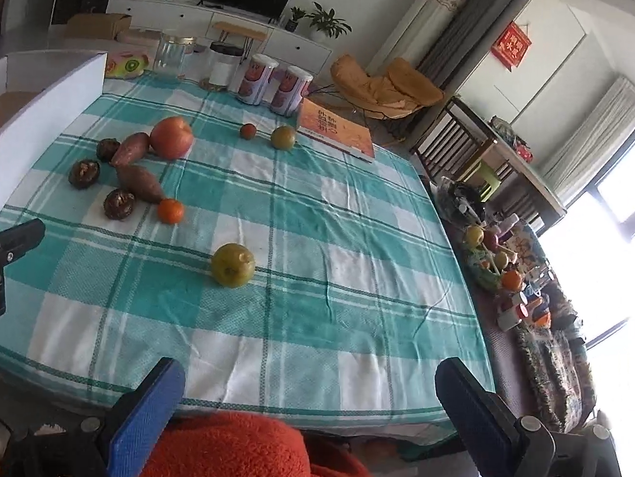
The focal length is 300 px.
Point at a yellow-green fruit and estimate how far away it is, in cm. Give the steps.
Position in the image: (232, 265)
Opposite edges: (210, 265), (255, 265)
Size in the image = 255 - 210 = 45 px
Physical size ~ 5.0 cm
Depth = focal length * physical size / size in the image = 300 * 5.0 / 45 = 33.3 cm
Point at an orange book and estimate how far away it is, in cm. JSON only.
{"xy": [318, 123], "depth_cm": 64.4}
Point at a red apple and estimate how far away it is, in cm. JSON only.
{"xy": [171, 136], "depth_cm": 36.7}
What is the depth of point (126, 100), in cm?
44.3
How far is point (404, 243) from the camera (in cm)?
55.6
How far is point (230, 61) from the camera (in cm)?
53.5
